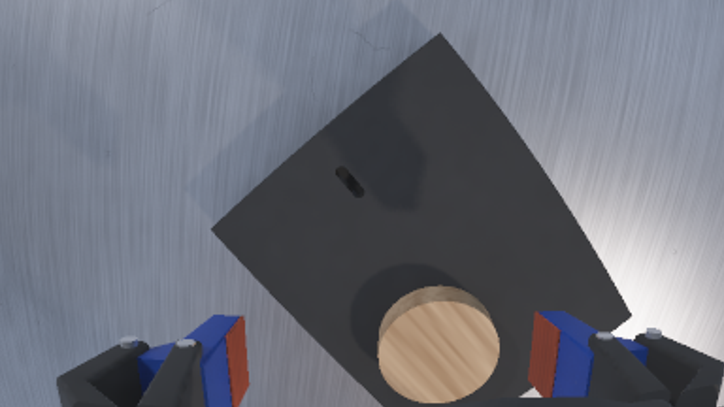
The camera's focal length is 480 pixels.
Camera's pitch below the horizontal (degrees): 75
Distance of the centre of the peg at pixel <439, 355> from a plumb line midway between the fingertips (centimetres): 3.4
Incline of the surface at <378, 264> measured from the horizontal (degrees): 0
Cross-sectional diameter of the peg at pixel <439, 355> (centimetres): 4.9
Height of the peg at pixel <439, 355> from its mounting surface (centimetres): 1.4
